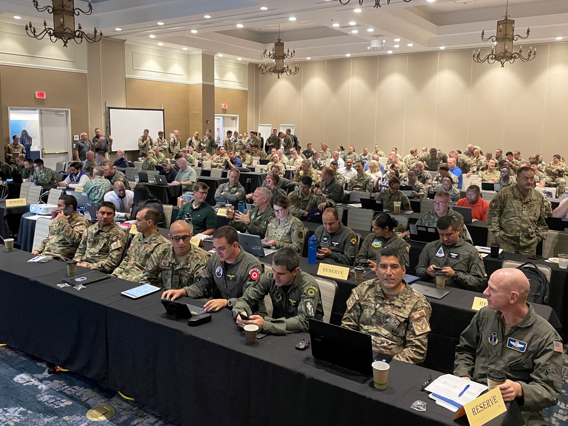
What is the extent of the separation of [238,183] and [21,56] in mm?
9906

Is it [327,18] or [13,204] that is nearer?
[13,204]

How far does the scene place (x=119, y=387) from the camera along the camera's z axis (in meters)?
3.21

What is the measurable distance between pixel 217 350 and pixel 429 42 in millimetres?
15499

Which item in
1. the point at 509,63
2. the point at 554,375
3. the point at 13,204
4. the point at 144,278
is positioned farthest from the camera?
the point at 509,63

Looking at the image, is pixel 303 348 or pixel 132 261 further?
pixel 132 261

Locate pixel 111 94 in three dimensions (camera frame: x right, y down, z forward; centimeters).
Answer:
(-588, -404, 1644)

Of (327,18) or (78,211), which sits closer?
(78,211)

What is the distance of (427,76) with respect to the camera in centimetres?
1730

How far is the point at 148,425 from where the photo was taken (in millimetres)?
3145

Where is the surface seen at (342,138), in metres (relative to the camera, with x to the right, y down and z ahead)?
(2.41, -3.08, 19.78)

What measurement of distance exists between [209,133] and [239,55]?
3.50 metres

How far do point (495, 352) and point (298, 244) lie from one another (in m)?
2.78

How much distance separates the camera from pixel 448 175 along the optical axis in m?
8.27

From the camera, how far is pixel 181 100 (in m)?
19.1

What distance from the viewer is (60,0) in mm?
7376

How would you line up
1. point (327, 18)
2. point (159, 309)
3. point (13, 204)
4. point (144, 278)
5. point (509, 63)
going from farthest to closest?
1. point (509, 63)
2. point (327, 18)
3. point (13, 204)
4. point (144, 278)
5. point (159, 309)

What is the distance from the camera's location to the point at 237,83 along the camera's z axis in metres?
21.3

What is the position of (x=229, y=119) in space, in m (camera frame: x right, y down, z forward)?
(-2.42, -4.18, 21.45)

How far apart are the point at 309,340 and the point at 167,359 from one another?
0.86m

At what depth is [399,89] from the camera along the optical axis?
1803 cm

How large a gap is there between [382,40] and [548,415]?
43.6ft

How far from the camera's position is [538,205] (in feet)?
16.6
